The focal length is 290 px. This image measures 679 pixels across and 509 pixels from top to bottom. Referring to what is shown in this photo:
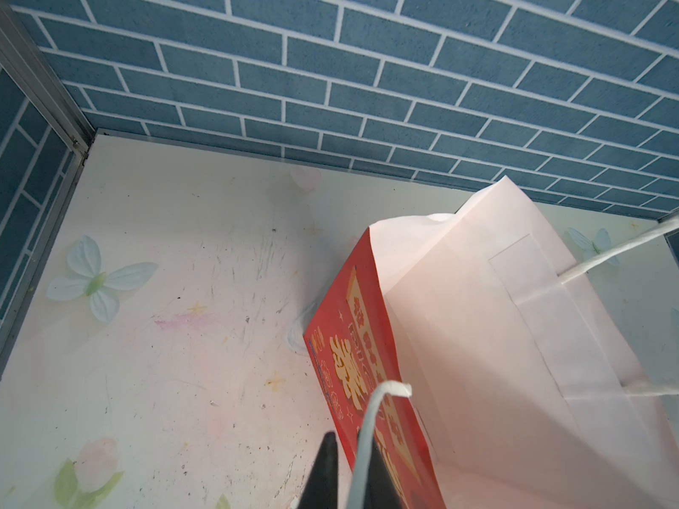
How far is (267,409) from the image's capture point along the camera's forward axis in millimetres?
342

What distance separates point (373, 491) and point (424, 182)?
0.54 metres

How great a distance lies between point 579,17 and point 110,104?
1.988 ft

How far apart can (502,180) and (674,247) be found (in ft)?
2.78

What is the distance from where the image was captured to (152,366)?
341mm

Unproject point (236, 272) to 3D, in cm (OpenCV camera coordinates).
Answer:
(-14.6, 2.7, 40.8)

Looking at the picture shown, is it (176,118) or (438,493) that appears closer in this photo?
(438,493)

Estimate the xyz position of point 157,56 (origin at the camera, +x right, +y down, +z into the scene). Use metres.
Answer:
(-0.228, -0.231, 0.386)

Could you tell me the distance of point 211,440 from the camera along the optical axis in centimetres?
31.9

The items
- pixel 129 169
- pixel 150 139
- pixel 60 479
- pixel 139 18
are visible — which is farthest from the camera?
pixel 150 139

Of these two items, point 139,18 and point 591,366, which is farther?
point 139,18

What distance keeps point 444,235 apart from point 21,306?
1.610 feet

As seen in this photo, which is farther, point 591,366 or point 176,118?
point 176,118

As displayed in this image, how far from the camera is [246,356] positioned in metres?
0.36

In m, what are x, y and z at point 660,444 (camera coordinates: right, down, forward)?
(0.151, 0.083, 0.124)

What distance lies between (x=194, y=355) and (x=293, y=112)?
0.34 meters

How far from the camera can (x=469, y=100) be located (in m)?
0.41

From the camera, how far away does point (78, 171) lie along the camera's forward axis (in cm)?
43.7

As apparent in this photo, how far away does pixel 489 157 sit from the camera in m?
0.51

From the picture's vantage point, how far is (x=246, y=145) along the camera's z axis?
1.602ft

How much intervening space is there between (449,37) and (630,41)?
0.22m

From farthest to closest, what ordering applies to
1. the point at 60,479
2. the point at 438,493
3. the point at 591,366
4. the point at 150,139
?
the point at 150,139
the point at 60,479
the point at 591,366
the point at 438,493

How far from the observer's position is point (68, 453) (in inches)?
11.59
